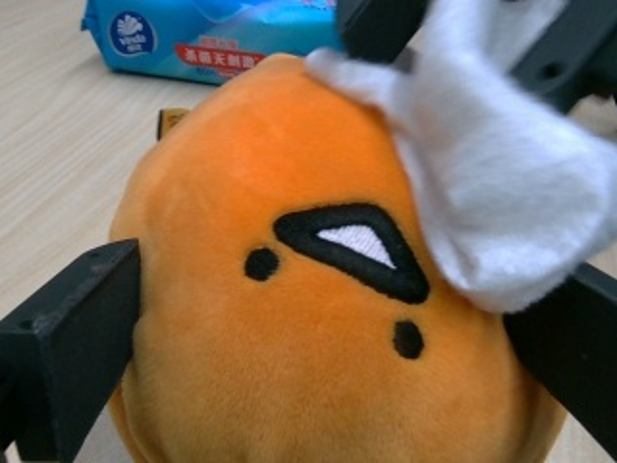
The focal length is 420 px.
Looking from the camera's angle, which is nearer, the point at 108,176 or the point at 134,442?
the point at 134,442

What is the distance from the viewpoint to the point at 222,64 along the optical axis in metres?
0.271

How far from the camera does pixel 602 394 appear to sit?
6.9 cm

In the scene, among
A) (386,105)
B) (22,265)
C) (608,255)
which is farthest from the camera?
(608,255)

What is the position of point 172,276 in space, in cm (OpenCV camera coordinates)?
(-2.6, 0.9, 7.9)

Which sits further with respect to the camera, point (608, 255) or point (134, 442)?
point (608, 255)

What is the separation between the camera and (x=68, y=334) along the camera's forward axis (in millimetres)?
60

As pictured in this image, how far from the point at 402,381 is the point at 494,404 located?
0.70 inches

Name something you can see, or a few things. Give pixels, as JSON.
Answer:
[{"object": "wipe", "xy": [500, 193]}]

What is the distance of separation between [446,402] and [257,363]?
0.105ft

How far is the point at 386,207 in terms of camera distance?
0.076 m

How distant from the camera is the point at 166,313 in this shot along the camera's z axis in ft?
0.258

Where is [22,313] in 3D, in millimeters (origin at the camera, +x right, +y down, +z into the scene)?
(-42, 12, 59)

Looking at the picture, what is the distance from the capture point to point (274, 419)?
0.070 m

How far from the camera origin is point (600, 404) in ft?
0.228

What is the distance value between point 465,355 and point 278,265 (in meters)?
0.036

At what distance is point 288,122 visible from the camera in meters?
0.083

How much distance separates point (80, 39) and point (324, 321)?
1.221ft
